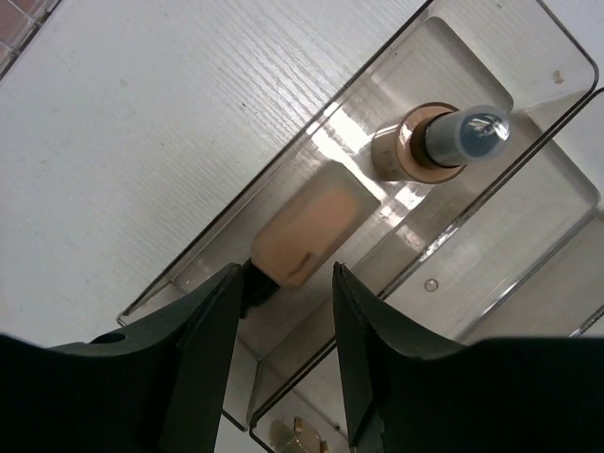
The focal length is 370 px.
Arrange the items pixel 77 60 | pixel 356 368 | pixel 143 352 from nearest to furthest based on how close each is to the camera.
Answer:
1. pixel 143 352
2. pixel 356 368
3. pixel 77 60

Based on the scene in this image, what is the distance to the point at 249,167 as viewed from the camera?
21.8 cm

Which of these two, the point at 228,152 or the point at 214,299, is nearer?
the point at 214,299

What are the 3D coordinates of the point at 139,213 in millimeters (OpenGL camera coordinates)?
(-98, 11, -221)

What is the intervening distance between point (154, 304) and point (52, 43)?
161 mm

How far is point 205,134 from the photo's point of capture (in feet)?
0.707

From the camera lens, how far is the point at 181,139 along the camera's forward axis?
0.708ft

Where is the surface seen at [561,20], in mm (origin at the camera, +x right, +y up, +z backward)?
(149, 122, -211)

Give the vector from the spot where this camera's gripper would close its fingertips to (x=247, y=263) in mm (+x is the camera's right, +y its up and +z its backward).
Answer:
(-23, 0, -49)

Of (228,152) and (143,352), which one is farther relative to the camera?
(228,152)

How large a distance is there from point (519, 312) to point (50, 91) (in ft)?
1.029

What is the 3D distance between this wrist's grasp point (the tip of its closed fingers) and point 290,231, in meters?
0.045

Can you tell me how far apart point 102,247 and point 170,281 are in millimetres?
46

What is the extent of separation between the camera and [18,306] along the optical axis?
0.744ft

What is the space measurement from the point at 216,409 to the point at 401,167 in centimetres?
12.7

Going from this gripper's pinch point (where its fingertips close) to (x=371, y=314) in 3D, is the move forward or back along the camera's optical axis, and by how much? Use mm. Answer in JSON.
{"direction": "back", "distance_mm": 57}

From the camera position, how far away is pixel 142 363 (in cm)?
5.8

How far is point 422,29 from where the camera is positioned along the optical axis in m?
0.210

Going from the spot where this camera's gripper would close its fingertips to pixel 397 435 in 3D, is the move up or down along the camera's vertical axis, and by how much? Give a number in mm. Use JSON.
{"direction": "down", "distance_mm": 17}

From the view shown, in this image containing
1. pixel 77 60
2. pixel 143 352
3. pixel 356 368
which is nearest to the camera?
pixel 143 352

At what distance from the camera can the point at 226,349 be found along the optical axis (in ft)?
0.387

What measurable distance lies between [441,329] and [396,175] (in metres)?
0.108

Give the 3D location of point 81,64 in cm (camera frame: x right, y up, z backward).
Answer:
(-12.6, 9.6, -20.9)

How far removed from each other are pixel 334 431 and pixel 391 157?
0.180 meters

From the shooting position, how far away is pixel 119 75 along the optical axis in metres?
0.210

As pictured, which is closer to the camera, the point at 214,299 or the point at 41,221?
the point at 214,299

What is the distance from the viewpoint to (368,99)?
0.215 metres
